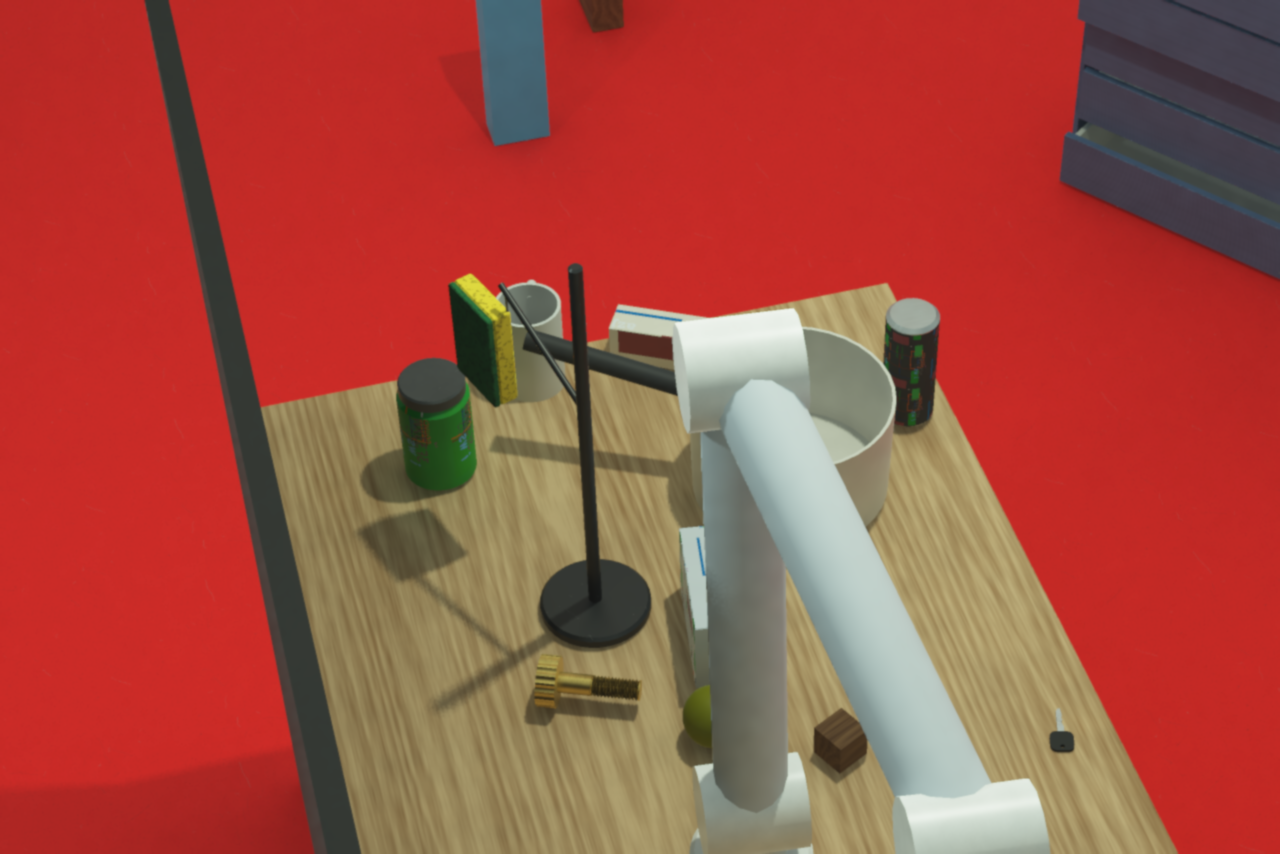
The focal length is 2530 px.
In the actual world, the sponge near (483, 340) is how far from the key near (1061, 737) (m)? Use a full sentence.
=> From the sponge near (483, 340) to the key near (1061, 737) it is 0.63 m.
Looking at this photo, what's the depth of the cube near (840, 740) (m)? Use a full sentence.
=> The distance between the lens and the cube near (840, 740) is 2.24 m.
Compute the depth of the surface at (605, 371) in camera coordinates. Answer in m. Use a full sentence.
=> Looking through the camera, the surface at (605, 371) is about 2.46 m away.
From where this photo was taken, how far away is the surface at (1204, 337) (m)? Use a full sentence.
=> The surface at (1204, 337) has a depth from the camera of 3.56 m.
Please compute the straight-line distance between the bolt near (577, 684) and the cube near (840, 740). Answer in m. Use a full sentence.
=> The distance of the bolt near (577, 684) from the cube near (840, 740) is about 0.24 m.
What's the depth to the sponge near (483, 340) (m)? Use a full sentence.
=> Looking through the camera, the sponge near (483, 340) is about 2.29 m away.
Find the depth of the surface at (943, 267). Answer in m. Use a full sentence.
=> The camera is separated from the surface at (943, 267) by 3.69 m.
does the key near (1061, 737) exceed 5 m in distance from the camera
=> No
